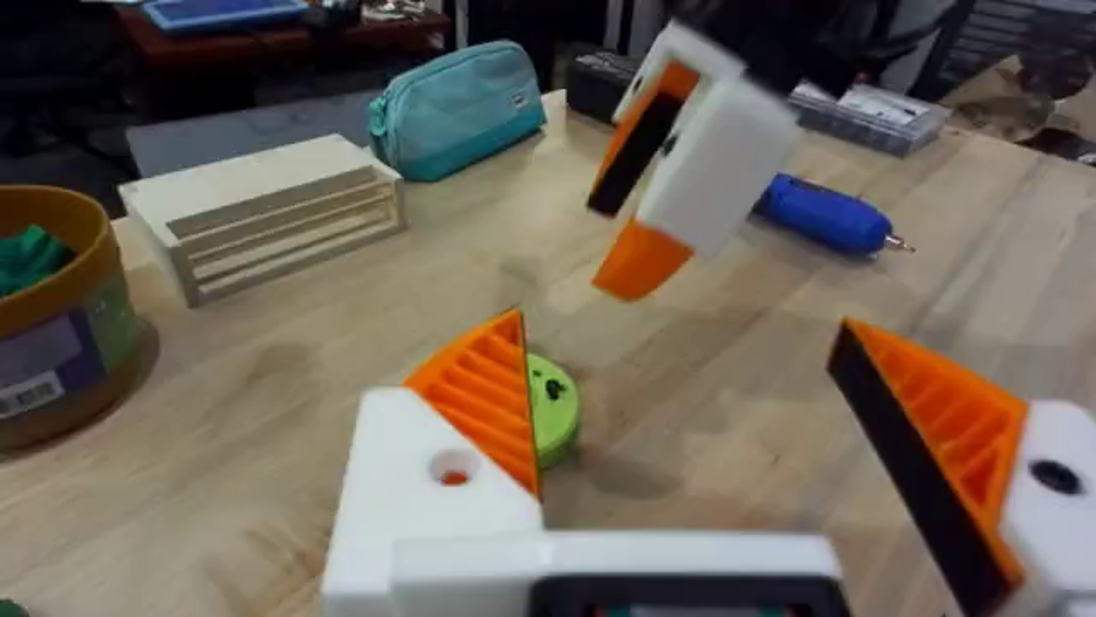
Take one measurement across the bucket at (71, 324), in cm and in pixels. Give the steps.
Physical size ~ 14.1 cm
Opposite edges: (71, 192), (71, 429)
Size in pixels = 429 - 192 = 237 px
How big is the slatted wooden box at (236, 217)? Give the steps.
Physical size ~ 18.4 cm
Opposite edges: (154, 247), (384, 165)
Size in pixels = sqrt((384 - 154)**2 + (247 - 165)**2) = 244 px
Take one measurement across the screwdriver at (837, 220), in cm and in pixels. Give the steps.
Physical size ~ 4.7 cm
Opposite edges: (827, 246), (847, 195)
Size in pixels = sqrt((847 - 827)**2 + (246 - 195)**2) = 55 px
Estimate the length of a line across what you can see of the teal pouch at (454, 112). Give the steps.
Physical size ~ 10.4 cm
Opposite edges: (431, 62), (477, 159)
Size in pixels = sqrt((477 - 431)**2 + (159 - 62)**2) = 107 px
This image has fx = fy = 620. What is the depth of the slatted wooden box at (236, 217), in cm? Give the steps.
Depth = focal length * physical size / size in pixels = 620 * 18.4 / 244 = 46.8 cm
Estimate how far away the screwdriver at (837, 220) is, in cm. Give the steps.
Depth = focal length * physical size / size in pixels = 620 * 4.7 / 55 = 53.0 cm
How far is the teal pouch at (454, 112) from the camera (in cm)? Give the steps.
Depth = focal length * physical size / size in pixels = 620 * 10.4 / 107 = 60.3 cm
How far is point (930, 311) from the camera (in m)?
0.50
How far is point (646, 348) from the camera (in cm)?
44.3
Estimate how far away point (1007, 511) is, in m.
0.11
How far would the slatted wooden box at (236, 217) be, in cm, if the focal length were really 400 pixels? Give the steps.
Depth = focal length * physical size / size in pixels = 400 * 18.4 / 244 = 30.2 cm
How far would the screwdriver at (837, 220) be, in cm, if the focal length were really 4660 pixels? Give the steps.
Depth = focal length * physical size / size in pixels = 4660 * 4.7 / 55 = 398.2 cm
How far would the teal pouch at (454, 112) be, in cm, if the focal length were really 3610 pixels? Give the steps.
Depth = focal length * physical size / size in pixels = 3610 * 10.4 / 107 = 350.9 cm
